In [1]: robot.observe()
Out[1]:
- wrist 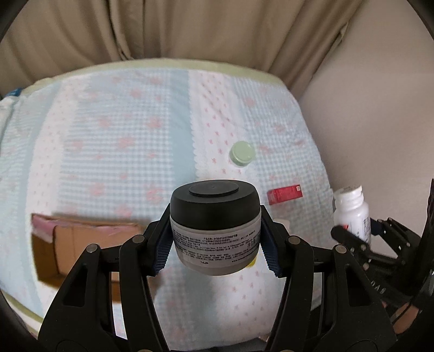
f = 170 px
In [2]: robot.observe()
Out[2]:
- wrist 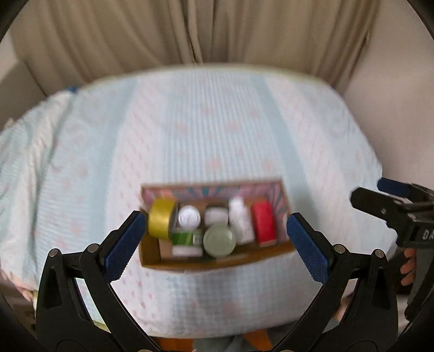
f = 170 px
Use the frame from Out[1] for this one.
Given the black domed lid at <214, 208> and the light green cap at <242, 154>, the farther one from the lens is the light green cap.
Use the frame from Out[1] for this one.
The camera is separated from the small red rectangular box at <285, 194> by 45 centimetres.
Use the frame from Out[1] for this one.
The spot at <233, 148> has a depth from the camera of 47 centimetres.
